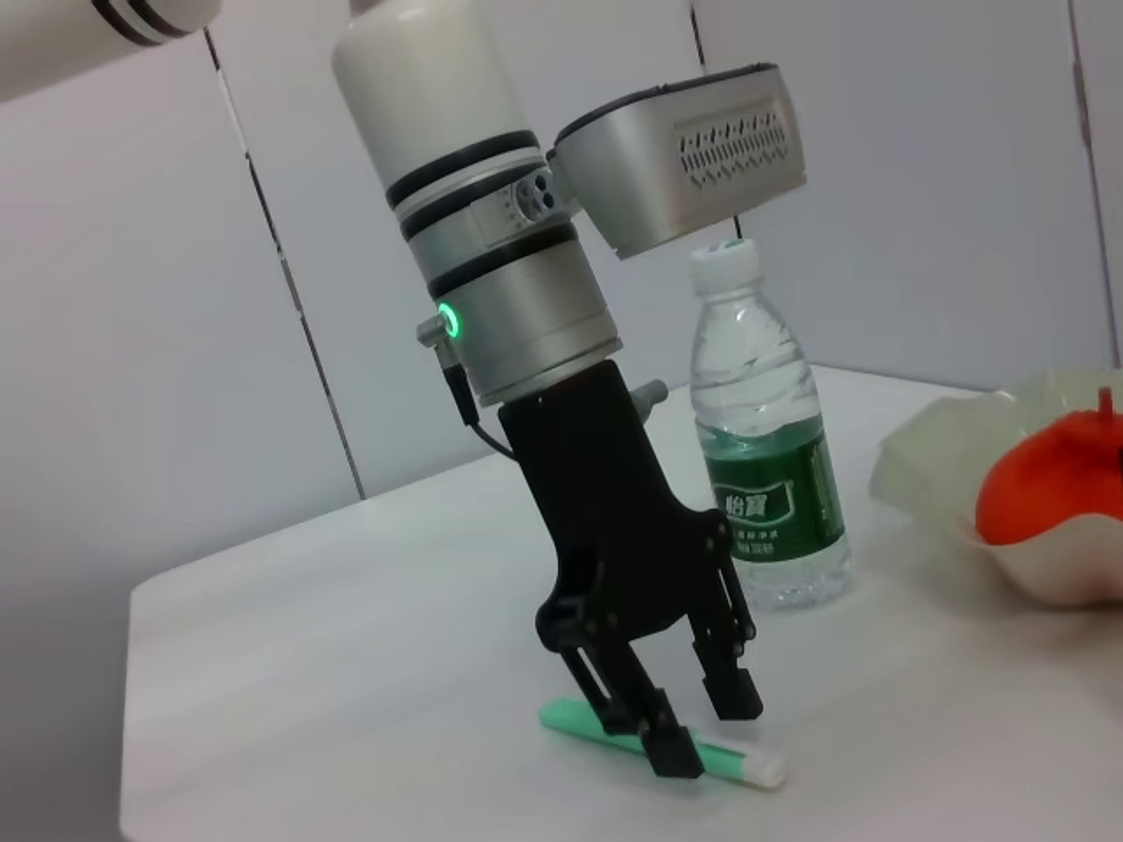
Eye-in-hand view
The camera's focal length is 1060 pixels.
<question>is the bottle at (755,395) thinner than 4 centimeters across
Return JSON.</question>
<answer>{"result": false}</answer>
